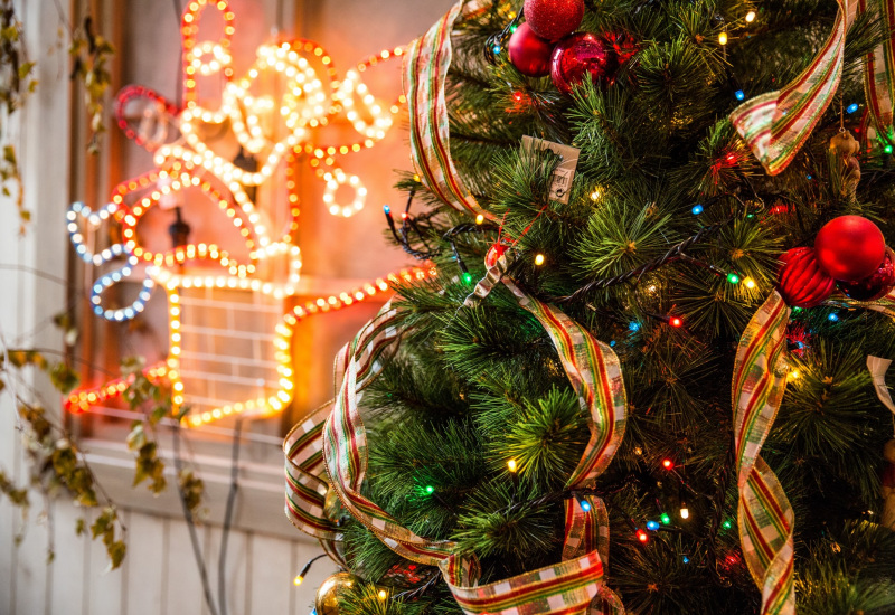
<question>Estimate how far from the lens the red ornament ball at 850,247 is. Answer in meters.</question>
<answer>Its depth is about 0.846 meters.</answer>
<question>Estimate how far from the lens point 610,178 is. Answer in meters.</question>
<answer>Its depth is about 0.990 meters.</answer>
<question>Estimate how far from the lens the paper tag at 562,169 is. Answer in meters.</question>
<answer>Its depth is about 0.964 meters.</answer>
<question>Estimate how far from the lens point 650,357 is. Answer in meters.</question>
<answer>Its depth is about 0.963 meters.</answer>
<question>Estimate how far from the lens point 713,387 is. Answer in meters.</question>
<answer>Its depth is about 0.994 meters.</answer>
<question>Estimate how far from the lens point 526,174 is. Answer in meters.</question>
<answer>Its depth is about 0.958 meters.</answer>
